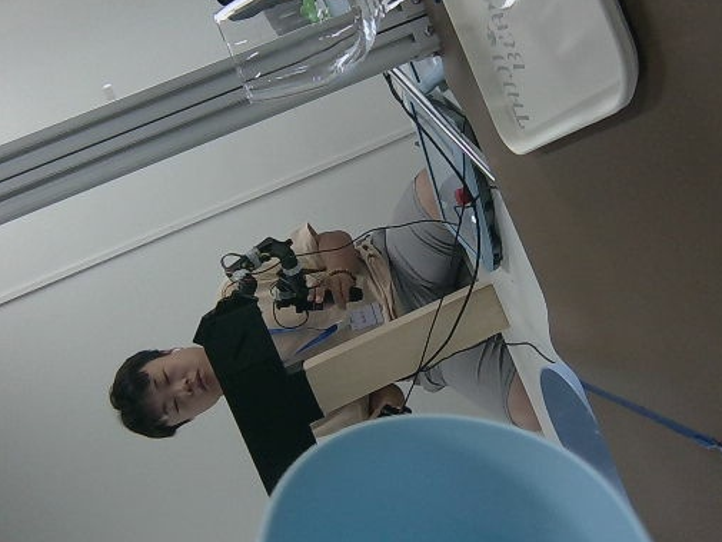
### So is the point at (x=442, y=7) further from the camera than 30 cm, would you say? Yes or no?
Yes

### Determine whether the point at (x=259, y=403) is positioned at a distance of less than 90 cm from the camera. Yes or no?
No

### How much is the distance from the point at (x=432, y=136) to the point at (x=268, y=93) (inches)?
27.8 in

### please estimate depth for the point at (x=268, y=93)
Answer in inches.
17.6 in

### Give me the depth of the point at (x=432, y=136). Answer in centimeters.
112.1 cm

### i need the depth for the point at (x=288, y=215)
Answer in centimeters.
255.1 cm

